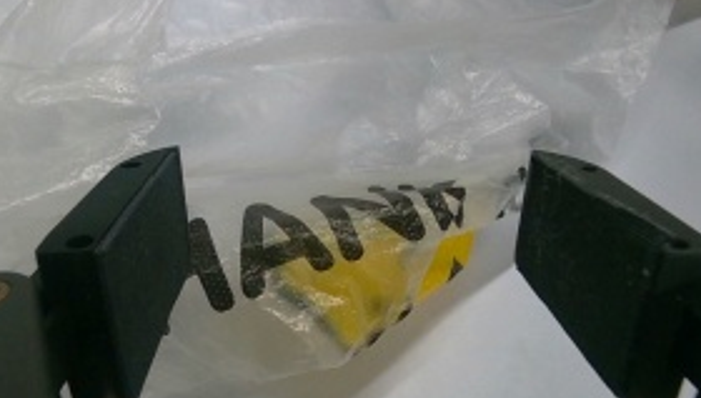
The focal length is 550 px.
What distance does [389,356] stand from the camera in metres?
0.19

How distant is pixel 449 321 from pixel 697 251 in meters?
0.13

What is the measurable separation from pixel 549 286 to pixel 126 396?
2.93 inches

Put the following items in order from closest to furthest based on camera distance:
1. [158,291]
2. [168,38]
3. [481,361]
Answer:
[158,291] < [481,361] < [168,38]

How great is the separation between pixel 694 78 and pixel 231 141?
27.2cm

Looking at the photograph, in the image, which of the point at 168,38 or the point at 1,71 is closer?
the point at 1,71

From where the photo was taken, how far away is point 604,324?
86mm

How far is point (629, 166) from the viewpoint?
270mm

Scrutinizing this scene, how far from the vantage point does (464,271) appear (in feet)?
0.71

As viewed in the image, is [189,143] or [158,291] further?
[189,143]

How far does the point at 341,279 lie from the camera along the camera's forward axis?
14.3 centimetres

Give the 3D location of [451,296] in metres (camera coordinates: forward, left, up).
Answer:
(0.207, -0.038, -0.037)

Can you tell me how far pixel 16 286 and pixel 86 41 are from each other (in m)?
0.19

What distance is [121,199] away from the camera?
3.27 inches

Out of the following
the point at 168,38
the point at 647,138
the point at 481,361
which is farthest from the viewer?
the point at 647,138

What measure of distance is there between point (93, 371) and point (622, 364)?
77 mm

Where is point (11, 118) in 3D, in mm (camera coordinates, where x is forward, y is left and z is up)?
(199, 129, 30)

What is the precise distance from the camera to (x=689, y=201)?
26.5 centimetres

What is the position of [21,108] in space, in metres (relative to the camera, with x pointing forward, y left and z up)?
(0.201, 0.127, 0.035)

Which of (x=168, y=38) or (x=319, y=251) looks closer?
(x=319, y=251)

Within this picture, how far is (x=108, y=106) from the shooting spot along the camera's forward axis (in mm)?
208

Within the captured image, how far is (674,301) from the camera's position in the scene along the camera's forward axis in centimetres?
7.7

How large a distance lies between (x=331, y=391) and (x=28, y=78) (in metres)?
0.17
